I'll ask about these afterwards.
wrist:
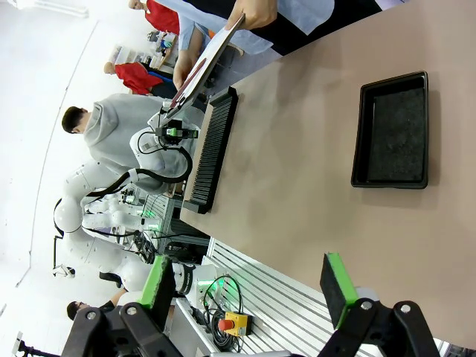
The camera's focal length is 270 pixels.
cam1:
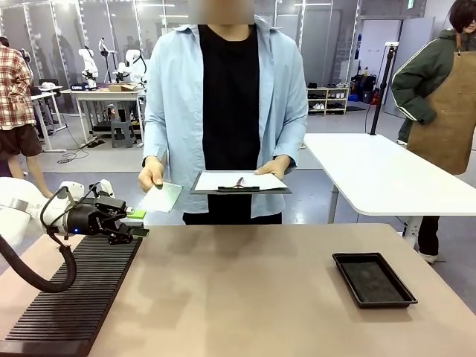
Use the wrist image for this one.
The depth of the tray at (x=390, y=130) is 15.3 in.
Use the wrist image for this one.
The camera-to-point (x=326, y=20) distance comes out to 23.6 in.
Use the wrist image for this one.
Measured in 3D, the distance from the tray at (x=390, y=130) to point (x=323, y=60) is 11.9 in.
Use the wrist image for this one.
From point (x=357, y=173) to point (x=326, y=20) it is 18.2 in.
